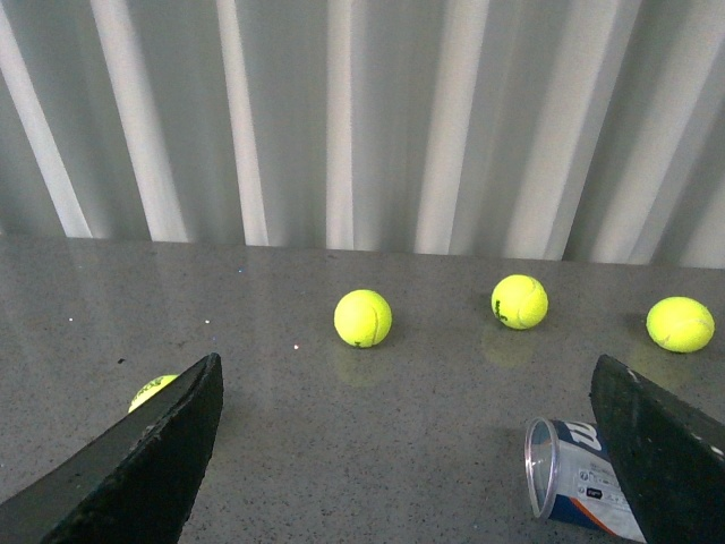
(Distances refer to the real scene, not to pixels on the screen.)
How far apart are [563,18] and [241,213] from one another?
1.750 ft

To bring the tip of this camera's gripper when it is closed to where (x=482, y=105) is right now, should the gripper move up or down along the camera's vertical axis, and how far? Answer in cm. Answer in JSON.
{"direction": "up", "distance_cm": 26.0}

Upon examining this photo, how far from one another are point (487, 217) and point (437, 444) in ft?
1.390

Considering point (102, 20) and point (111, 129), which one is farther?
point (111, 129)

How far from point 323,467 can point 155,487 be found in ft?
1.144

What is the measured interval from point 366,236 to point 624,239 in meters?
0.415

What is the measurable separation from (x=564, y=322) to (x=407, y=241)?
0.910 ft

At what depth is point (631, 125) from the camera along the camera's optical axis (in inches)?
25.42

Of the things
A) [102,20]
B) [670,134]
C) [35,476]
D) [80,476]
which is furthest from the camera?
[670,134]

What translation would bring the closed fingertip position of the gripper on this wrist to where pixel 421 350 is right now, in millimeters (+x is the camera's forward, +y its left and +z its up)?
(436, -62, -64)

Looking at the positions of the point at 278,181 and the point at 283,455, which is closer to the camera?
the point at 283,455

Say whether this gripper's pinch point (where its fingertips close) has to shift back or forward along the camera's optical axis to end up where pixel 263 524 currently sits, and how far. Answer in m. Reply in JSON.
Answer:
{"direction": "forward", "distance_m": 0.248}

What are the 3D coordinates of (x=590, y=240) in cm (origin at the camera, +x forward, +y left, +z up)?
(75.3, -38.3, 6.3)

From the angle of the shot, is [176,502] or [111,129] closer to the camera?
[176,502]

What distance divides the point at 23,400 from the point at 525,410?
0.504 meters

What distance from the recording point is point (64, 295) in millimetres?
601

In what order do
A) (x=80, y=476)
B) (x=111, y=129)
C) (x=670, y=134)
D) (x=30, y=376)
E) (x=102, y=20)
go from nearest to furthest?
(x=80, y=476) < (x=30, y=376) < (x=102, y=20) < (x=670, y=134) < (x=111, y=129)

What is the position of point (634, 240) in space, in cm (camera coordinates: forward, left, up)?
(71.7, -43.6, 6.0)

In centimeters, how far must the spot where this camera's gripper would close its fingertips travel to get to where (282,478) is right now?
32.9

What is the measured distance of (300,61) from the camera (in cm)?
60.7

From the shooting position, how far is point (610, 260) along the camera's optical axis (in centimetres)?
75.1

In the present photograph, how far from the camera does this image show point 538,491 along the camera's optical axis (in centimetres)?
36.6

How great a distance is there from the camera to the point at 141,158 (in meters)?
0.668

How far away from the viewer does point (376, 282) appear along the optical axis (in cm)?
66.6

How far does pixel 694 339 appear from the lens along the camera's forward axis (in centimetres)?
52.8

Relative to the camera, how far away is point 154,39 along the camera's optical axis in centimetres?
58.7

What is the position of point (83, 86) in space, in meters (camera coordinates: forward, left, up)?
(0.638, 0.397, 0.273)
